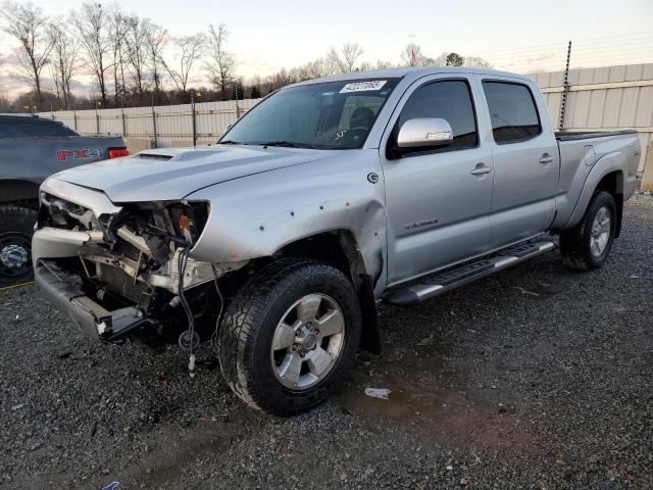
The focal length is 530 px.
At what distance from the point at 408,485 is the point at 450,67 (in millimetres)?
2936

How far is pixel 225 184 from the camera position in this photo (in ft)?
8.65

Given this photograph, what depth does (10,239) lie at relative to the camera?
519cm

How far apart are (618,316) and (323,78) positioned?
312cm

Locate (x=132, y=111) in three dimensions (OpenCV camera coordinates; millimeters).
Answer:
(-9198, -6301, 24922)

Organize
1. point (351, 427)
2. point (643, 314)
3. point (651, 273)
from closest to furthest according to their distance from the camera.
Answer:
point (351, 427) → point (643, 314) → point (651, 273)

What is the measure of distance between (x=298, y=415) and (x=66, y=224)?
193 cm

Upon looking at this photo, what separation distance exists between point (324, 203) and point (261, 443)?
131cm

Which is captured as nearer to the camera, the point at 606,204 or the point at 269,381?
the point at 269,381

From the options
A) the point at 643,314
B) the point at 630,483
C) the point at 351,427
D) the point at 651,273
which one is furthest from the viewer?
the point at 651,273

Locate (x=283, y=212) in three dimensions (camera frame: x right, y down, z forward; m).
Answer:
(-0.22, -0.16, 2.69)

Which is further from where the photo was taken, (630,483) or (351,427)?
(351,427)

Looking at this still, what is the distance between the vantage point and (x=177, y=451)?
8.84 ft

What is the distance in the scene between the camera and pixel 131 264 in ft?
9.70

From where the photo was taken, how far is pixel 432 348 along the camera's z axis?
3.87 meters

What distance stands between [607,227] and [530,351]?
8.91ft

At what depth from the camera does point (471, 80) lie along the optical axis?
4039 mm

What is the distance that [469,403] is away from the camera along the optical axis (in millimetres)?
3102

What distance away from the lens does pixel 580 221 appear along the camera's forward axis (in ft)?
17.3

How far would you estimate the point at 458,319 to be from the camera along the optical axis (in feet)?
14.5

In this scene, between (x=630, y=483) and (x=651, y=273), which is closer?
(x=630, y=483)

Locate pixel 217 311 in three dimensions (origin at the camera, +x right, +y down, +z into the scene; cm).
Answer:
(-62, 38, 303)

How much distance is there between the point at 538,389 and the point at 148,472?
2.28 m
